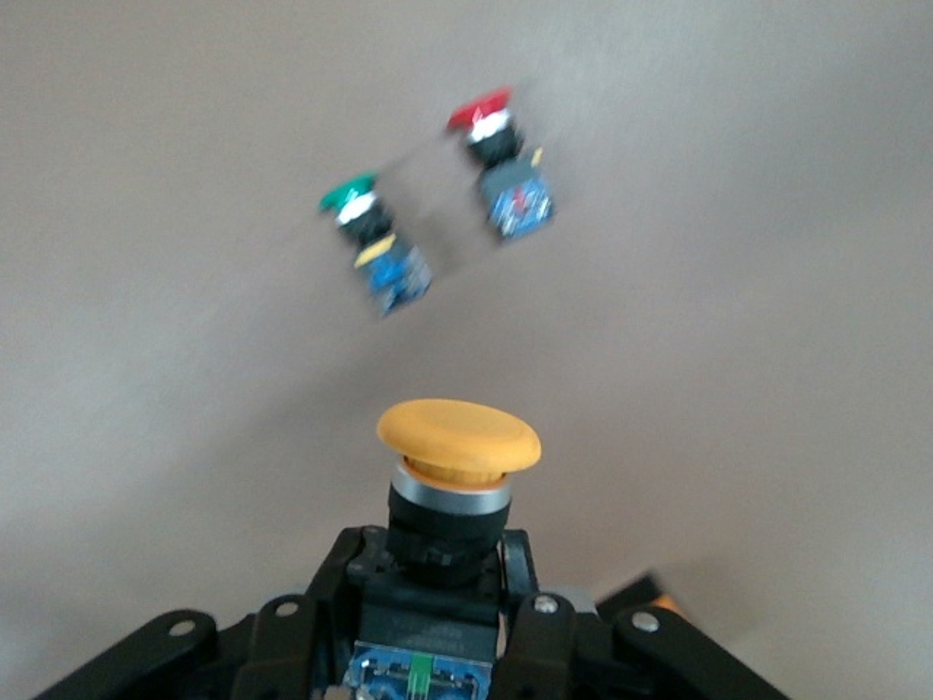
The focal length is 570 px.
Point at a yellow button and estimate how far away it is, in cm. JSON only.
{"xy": [452, 441], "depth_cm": 12.8}
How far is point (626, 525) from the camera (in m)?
0.419
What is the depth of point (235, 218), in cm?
36.0
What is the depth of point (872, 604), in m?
0.434
